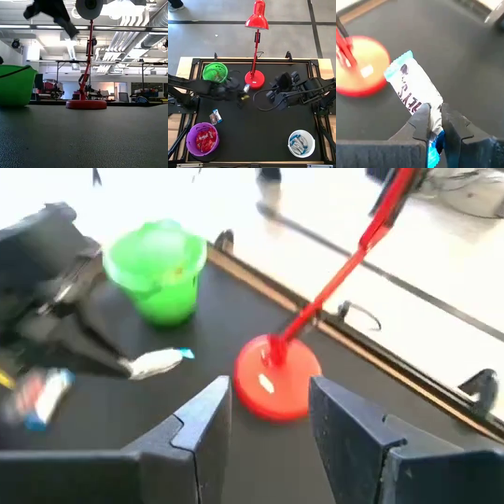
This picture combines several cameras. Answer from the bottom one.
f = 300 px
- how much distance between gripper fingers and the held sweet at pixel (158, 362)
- About 0.185 m.
